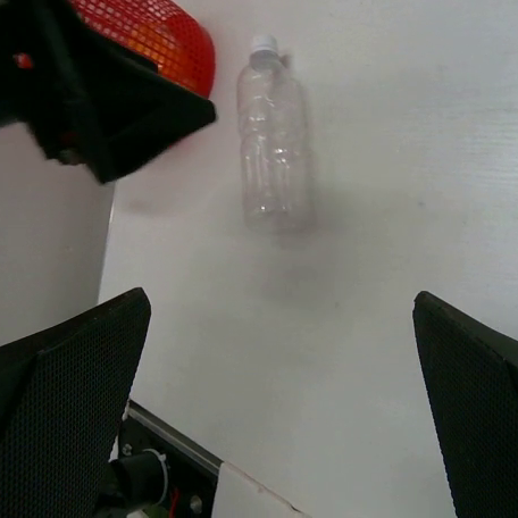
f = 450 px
How wide does the hand have to open to take the bottle at 272,132 (centimeters)? Round it. Digits only.
Answer: 8
Figure out the length of the bottle at 272,132. Measure in centimeters. Round it. Digits only.
Answer: 21
How far does the camera sit from the bin at 150,24 (centimeters)? Round it. Digits only.
Answer: 50
